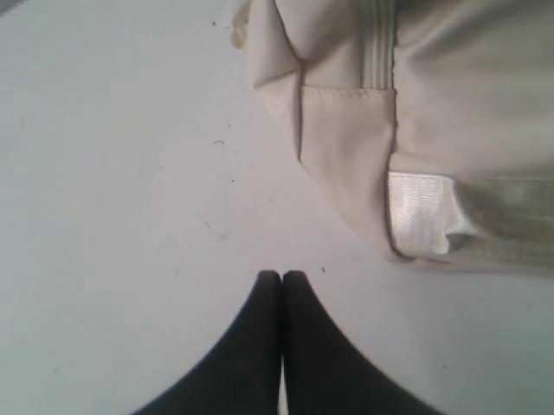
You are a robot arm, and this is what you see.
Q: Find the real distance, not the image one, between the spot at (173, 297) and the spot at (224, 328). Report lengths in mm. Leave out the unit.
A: 43
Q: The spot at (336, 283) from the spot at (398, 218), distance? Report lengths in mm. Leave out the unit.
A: 48
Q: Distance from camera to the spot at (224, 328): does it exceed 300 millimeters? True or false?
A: false
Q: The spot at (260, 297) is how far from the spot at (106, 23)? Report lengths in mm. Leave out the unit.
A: 487
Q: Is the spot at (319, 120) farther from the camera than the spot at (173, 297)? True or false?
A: false
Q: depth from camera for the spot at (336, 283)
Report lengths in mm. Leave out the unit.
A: 224
